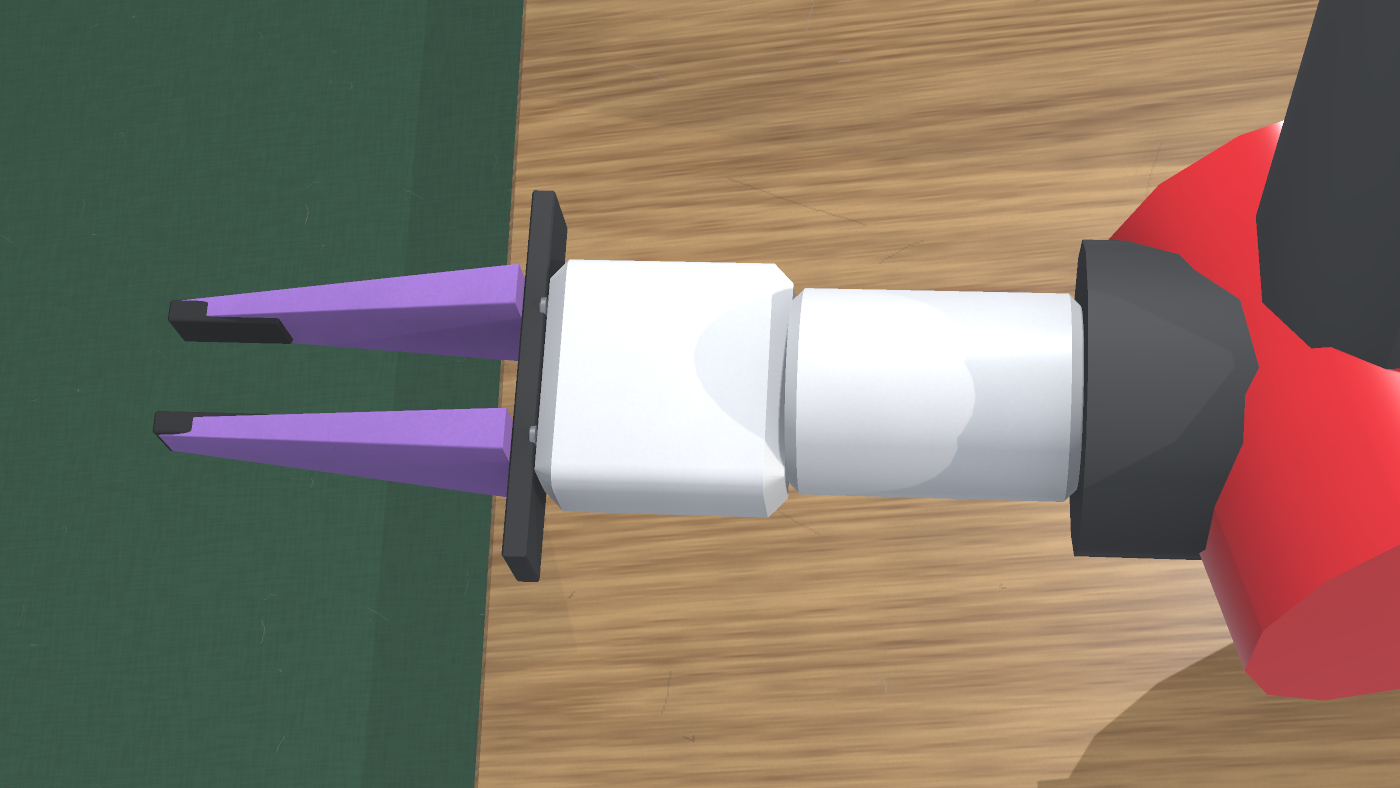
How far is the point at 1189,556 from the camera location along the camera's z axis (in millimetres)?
599

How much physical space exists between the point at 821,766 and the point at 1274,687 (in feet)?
0.647

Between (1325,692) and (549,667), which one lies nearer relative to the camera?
(1325,692)

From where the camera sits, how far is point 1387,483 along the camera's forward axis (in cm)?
53.8

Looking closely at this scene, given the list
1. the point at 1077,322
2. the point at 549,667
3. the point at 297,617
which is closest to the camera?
the point at 1077,322

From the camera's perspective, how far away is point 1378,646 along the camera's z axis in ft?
1.924

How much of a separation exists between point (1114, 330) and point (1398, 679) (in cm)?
12.2

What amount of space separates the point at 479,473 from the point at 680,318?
0.209ft

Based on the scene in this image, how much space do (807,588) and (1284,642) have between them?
0.781 feet

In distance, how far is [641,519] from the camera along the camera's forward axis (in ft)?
2.652

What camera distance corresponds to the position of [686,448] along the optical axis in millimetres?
596

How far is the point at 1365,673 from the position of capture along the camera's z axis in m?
0.601

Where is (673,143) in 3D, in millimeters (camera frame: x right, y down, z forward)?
(-9, -89, 870)

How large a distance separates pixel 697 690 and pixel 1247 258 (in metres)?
0.271

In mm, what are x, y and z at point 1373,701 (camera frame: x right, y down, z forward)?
(199, 91, 726)

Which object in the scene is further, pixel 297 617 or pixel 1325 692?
pixel 297 617

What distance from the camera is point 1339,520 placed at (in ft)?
1.781

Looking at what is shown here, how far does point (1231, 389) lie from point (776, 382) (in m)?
0.110

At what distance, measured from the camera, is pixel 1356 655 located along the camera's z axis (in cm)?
58.8

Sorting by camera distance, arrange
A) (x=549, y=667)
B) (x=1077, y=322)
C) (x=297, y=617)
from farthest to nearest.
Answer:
1. (x=297, y=617)
2. (x=549, y=667)
3. (x=1077, y=322)

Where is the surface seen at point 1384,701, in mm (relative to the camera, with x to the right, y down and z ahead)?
(202, 91, 725)

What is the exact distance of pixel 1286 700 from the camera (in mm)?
732
